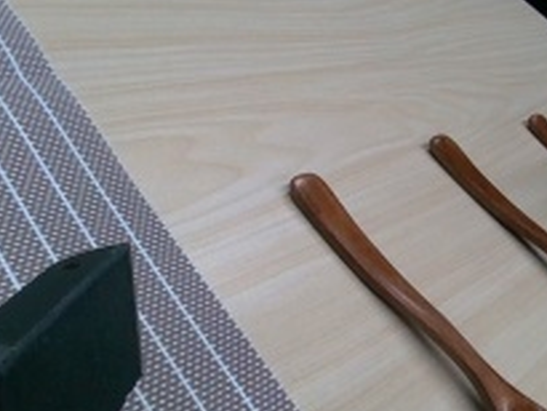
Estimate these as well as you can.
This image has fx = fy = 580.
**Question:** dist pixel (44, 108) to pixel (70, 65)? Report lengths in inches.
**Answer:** That's roughly 1.2 inches.

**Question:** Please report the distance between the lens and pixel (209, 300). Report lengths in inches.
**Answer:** Depth: 7.4 inches.

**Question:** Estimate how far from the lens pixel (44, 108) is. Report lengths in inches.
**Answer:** That's 8.7 inches.

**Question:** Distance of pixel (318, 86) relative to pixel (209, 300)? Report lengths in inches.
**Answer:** Somewhere around 6.1 inches.

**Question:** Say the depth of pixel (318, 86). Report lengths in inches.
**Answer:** Pixel (318, 86) sits about 11.9 inches away.

